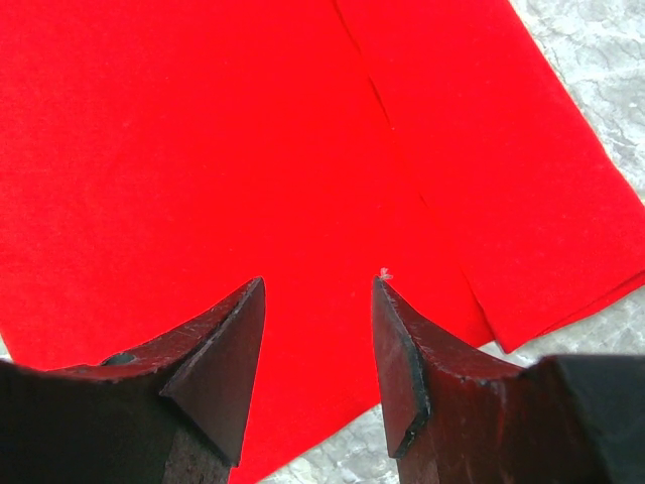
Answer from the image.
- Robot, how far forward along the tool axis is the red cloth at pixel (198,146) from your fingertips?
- 120 millimeters forward.
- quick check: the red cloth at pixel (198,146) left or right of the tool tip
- left
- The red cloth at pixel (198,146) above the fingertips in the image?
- Yes.
